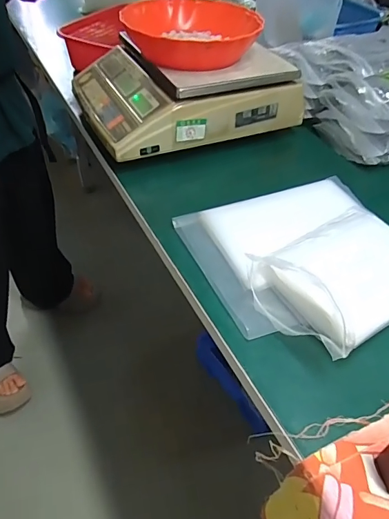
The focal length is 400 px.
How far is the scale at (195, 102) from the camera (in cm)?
67.4
